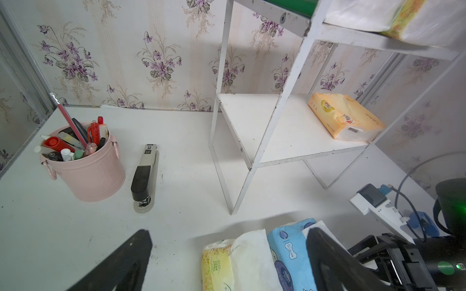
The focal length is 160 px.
- fingertip-to-stapler at (144, 174) lateral offset (centimeters; count left as positive): 16.9
- TCP to the pink pen cup at (85, 166) along tool axis (centimeters): 15.7
- sideways alignment to the pink pen cup at (85, 166) (centimeters; use signs: + is left): 23.3
